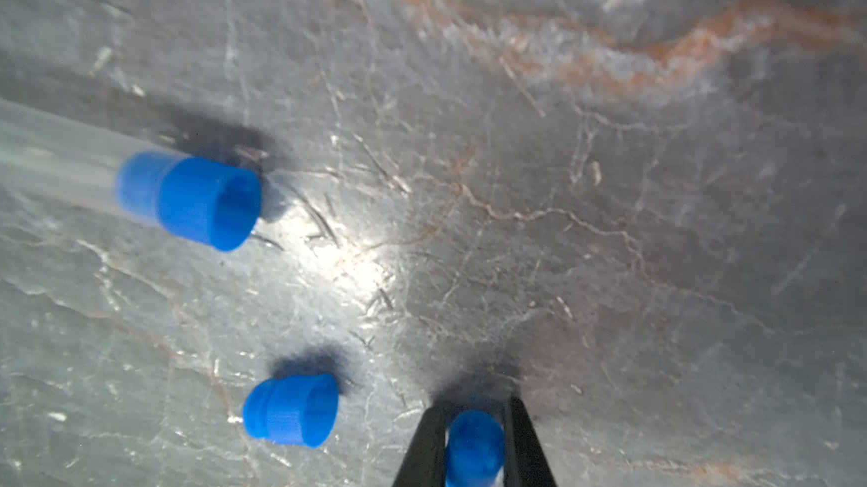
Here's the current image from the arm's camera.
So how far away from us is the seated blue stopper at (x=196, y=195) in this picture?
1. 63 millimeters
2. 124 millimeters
1.
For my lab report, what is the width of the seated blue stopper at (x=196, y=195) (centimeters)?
1.5 centimeters.
